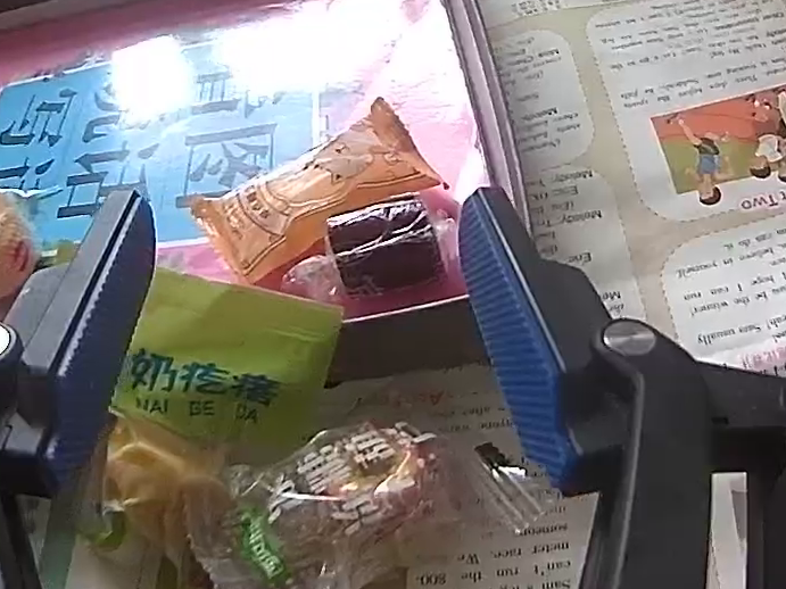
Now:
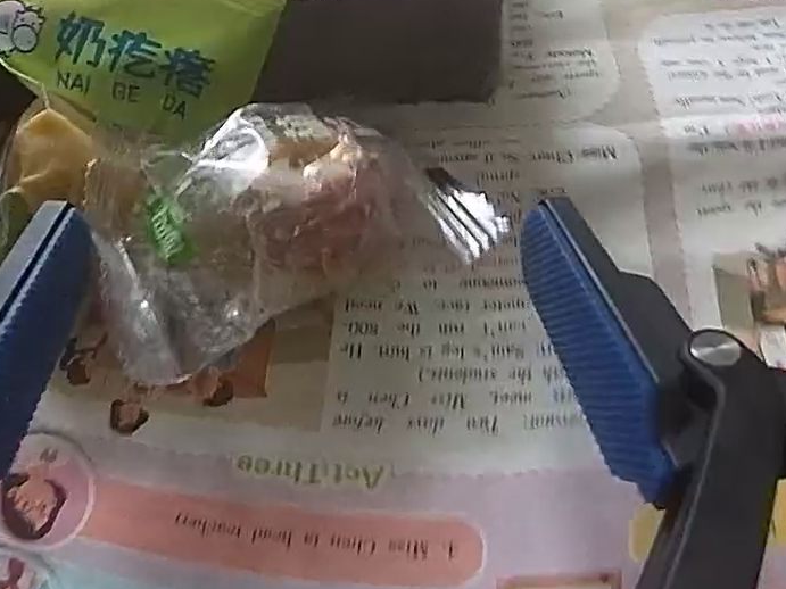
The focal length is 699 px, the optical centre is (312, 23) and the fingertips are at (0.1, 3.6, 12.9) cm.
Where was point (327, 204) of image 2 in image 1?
[399, 517]
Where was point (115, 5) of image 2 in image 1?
[182, 343]
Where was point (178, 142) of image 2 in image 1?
[258, 465]
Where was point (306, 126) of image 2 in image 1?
[371, 447]
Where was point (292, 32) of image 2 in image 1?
[347, 345]
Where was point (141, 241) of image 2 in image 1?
[242, 557]
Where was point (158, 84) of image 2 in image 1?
[230, 399]
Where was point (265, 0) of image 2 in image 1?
[321, 327]
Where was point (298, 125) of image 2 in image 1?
[365, 447]
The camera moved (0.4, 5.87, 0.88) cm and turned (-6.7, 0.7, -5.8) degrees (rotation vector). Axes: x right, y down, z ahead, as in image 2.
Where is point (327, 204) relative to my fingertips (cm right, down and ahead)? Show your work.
In image 1: (399, 517)
Lens distortion: too large to triangulate
Depth by eye ≈ 12.7 cm
Right of the camera = (x − centre x) × depth ÷ focal length = (327 − 312) × 12.7 ÷ 699 = 0.3 cm
Down from the camera = (y − centre y) × depth ÷ focal length = (204 − 23) × 12.7 ÷ 699 = 3.3 cm
Offset = (right, down, depth) − fingertips = (0.3, 3.3, 12.7) − (0.1, 3.6, 12.9) = (0.2, -0.3, -0.2) cm
Would closing now pinch that exact spot? yes
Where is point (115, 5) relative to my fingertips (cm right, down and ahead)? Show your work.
In image 1: (182, 343)
Lens distortion: too large to triangulate
Depth by eye ≈ 15.3 cm
Right of the camera = (x − centre x) × depth ÷ focal length = (115 − 312) × 15.3 ÷ 699 = -4.3 cm
Down from the camera = (y − centre y) × depth ÷ focal length = (5 − 23) × 15.3 ÷ 699 = -0.4 cm
Offset = (right, down, depth) − fingertips = (-4.3, -0.4, 15.3) − (0.1, 3.6, 12.9) = (-4.4, -4.0, 2.4) cm
Would closing now pinch that exact spot? no
